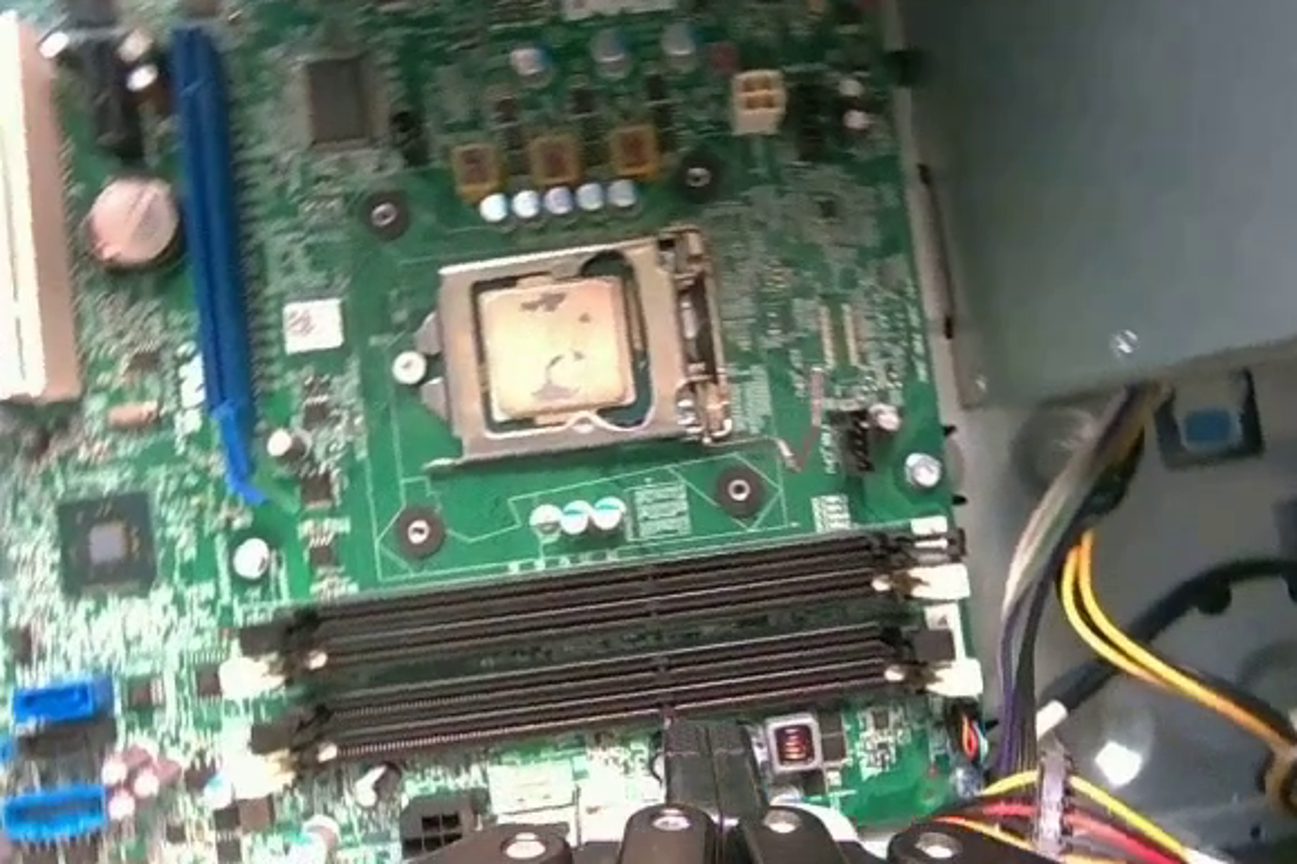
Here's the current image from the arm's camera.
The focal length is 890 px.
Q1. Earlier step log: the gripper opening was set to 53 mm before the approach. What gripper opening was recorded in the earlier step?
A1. 53 mm

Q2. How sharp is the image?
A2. Somewhat soft and blurry

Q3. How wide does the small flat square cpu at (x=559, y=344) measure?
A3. 1.3 inches.

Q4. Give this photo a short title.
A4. Gripper over an open computer's motherboard

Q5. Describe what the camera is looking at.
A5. The view shows a green circuit board inside a metal case, with a square metal-topped chip in a socket near the middle and dark memory slots below it. Bundles of coloured wires run along the right side beneath a grey metal box. Black gripper parts reach in from the bottom edge.

